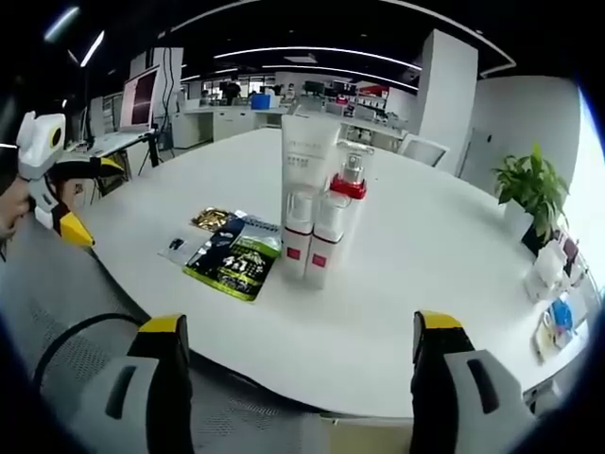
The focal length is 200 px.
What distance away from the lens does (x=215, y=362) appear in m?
0.15

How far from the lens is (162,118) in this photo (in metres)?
2.69

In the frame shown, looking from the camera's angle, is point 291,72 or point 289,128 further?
point 291,72

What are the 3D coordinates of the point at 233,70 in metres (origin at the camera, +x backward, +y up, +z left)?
(-4.143, 4.449, 1.877)

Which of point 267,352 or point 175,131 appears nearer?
point 267,352

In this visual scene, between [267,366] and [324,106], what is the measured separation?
4228mm

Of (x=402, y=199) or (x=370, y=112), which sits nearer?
(x=402, y=199)

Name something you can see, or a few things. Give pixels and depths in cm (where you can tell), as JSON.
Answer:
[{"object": "gold sachet", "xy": [213, 219], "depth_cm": 33.4}, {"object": "clear sachet", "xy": [178, 248]}, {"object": "green-black sachet", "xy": [236, 260], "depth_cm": 26.1}, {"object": "office chair", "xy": [423, 148], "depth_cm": 100.9}, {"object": "tall white tube", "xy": [307, 156], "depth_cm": 18.9}, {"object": "grey mesh chair", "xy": [57, 312]}]

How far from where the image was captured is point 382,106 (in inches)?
161.56

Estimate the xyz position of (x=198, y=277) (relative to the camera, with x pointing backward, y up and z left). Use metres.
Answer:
(-0.230, -0.066, 0.131)

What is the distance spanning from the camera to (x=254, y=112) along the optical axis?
239.0 cm

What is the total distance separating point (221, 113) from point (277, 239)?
9.932ft

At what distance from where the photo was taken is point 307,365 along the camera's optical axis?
0.16 metres

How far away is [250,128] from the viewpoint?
252.5 cm

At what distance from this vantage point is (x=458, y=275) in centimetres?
27.0

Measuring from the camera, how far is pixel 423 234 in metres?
0.36

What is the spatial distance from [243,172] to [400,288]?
18.30 inches

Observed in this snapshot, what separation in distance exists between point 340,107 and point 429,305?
4.17 metres
